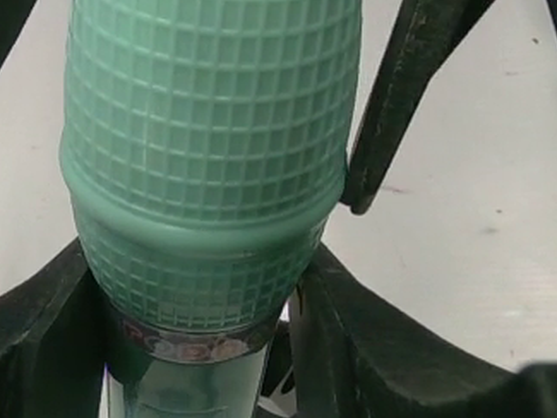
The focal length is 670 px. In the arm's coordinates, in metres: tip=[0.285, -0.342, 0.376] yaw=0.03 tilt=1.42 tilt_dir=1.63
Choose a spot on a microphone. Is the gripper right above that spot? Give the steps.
Microphone: pixel (211, 69)
Going straight down, the gripper lands at: (203, 247)
Gap right in the image ≈ 0.019 m
Gap up in the image ≈ -0.009 m (measured parallel to the ground, though from here the point appears above the landing spot)
Image right, in the arm's axes = (cos(yaw), sin(yaw)) = (cos(0.03), sin(0.03)) = (1.000, 0.030)
Image up, in the arm's axes = (-sin(yaw), cos(yaw)) = (-0.030, 1.000)
Move = gap right · image right + gap up · image up = 0.019 · (1.000, 0.030) + (-0.009) · (-0.030, 1.000) = (0.019, -0.008) m
Goal = tip + move = (0.285, -0.342) + (0.019, -0.008) = (0.304, -0.350) m
Length of the move = √(0.019² + (-0.008)²) = 0.021 m
Lined up (within 0.02 m)? 0.021 ≥ 0.02, so no
